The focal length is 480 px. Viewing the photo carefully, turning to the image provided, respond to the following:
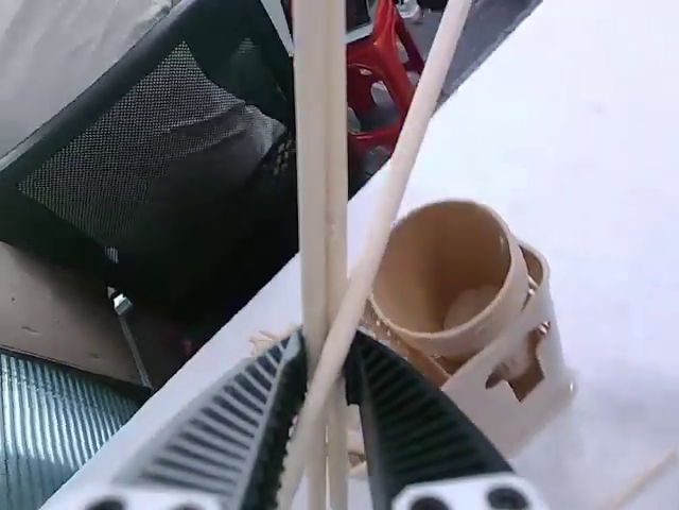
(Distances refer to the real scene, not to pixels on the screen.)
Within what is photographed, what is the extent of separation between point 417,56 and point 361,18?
0.341 m

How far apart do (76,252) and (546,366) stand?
699 millimetres

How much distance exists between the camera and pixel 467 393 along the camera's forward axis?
0.820 feet

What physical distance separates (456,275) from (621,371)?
0.465 feet

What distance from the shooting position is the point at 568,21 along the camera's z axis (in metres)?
0.518

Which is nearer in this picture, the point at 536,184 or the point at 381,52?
the point at 536,184

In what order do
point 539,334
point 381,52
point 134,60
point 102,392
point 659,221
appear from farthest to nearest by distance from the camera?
point 381,52 → point 102,392 → point 134,60 → point 659,221 → point 539,334

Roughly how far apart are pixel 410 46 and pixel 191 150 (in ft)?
3.956

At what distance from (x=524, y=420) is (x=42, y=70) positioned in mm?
798

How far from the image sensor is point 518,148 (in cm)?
46.4

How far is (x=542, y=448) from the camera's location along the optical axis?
32.5 cm

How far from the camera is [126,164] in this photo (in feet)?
2.265

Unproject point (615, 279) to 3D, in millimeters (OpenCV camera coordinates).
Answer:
(207, 17, 360)

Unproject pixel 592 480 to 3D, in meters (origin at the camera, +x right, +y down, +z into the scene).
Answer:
(0.160, 0.141, 0.303)

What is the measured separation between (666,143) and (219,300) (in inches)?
28.63

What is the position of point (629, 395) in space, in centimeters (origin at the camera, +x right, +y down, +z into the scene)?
(19.2, 9.2, 31.8)

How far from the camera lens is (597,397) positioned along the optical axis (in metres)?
0.326

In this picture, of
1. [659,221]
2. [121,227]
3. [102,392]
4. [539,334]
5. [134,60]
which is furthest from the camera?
[102,392]

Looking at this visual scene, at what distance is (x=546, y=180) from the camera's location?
0.431 meters

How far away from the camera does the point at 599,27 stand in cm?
49.3

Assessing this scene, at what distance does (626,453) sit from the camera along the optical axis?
11.93 inches

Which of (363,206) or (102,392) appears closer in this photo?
(363,206)
